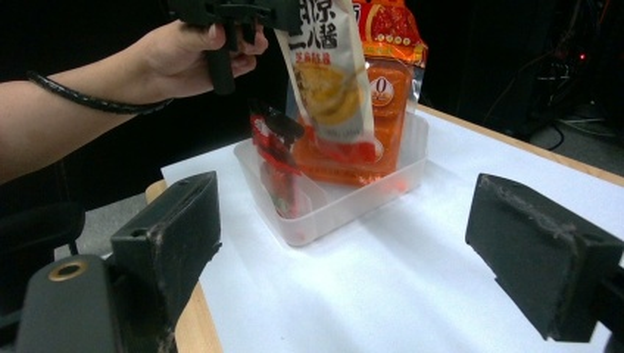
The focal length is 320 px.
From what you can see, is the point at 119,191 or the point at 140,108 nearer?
the point at 140,108

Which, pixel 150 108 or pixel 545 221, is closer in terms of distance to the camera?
pixel 545 221

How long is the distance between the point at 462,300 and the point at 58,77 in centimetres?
46.6

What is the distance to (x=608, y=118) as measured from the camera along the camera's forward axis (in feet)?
5.21

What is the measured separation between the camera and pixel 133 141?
1352mm

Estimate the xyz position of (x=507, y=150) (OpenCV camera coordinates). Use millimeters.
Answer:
(307, -39, 499)

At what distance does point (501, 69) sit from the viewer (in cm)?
146.7

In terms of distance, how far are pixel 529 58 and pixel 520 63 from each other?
3.9 centimetres

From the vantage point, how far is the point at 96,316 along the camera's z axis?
0.147 ft

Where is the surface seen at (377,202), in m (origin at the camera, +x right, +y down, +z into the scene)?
(0.086, 0.034, 0.416)

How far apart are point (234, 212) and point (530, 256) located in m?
0.42

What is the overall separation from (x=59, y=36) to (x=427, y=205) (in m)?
1.16

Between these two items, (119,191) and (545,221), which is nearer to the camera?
(545,221)

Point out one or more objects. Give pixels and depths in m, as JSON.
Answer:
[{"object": "tray", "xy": [346, 199], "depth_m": 0.376}, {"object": "pouch", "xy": [328, 72], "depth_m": 0.239}]

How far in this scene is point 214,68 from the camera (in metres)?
0.33

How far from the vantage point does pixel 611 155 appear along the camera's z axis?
4.801ft

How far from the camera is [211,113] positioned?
4.473 ft

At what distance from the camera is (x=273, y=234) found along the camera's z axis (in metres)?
0.41
